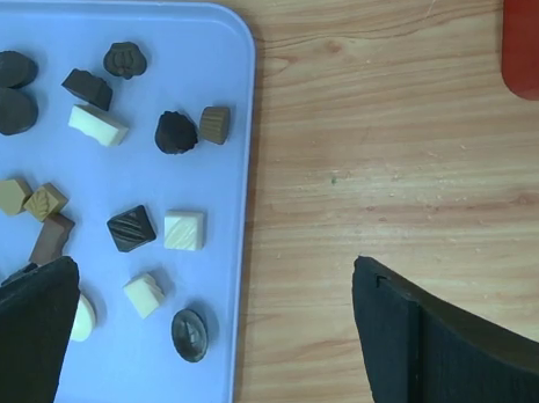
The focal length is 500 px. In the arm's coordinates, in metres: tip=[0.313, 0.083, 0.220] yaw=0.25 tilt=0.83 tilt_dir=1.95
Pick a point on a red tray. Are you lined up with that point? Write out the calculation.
Red tray: pixel (537, 81)
Going straight down, the gripper lands at: (266, 217)
Error right in the image ≈ 0.155 m
Error up in the image ≈ 0.082 m
Image right, in the arm's axes = (cos(yaw), sin(yaw)) = (cos(0.25), sin(0.25)) = (0.969, 0.247)
Image up, in the arm's axes = (-sin(yaw), cos(yaw)) = (-0.247, 0.969)
Move = error right × image right + error up × image up = 0.155 × (0.969, 0.247) + 0.082 × (-0.247, 0.969) = (0.130, 0.118) m
New position = tip + move = (0.313, 0.083) + (0.130, 0.118) = (0.443, 0.201) m
Length of the move = √(0.130² + 0.118²) = 0.176 m
Lined up (within 0.02 m)? 0.176 ≥ 0.02, so no
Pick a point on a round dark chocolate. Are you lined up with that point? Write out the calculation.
Round dark chocolate: pixel (12, 107)
Going straight down, the gripper lands at: (266, 217)
Error right in the image ≈ -0.175 m
Error up in the image ≈ 0.076 m
Image right, in the arm's axes = (cos(yaw), sin(yaw)) = (cos(0.25), sin(0.25)) = (0.969, 0.247)
Image up, in the arm's axes = (-sin(yaw), cos(yaw)) = (-0.247, 0.969)
Move = error right × image right + error up × image up = -0.175 × (0.969, 0.247) + 0.076 × (-0.247, 0.969) = (-0.188, 0.030) m
New position = tip + move = (0.313, 0.083) + (-0.188, 0.030) = (0.125, 0.113) m
Length of the move = √((-0.188)² + 0.030²) = 0.190 m
Lined up (within 0.02 m)? 0.190 ≥ 0.02, so no
